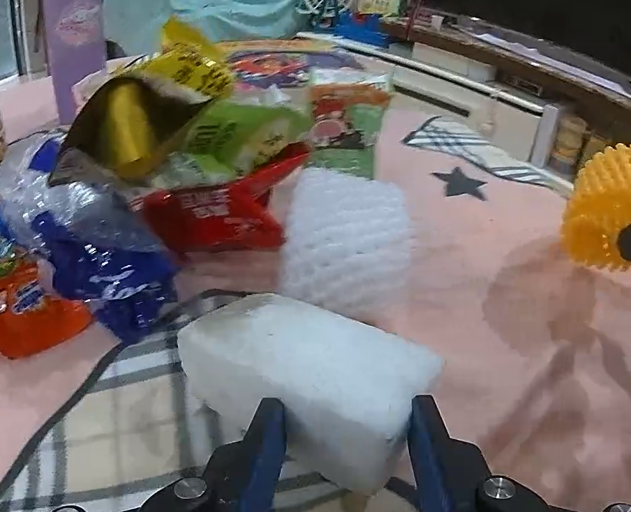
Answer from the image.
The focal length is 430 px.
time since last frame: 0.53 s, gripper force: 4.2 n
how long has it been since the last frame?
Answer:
it has been 0.53 s since the last frame.
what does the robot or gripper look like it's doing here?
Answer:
it seems to be gripping a white block to pick it up or put it down.
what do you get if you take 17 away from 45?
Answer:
you get 28
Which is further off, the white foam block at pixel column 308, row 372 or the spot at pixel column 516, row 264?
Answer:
The spot at pixel column 516, row 264
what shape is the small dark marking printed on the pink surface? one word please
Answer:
star
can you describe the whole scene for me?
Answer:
a gripper with two dark fingers is at a white block on a pink surface with a plaid patch. crumpled, colorful snack wrappers are piled on the left, with a white foam net piece near the middle and a spiky yellow-orange object on the right. behind them there's a white rail and a cluttered shelf.
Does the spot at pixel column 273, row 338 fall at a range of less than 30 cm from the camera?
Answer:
Yes
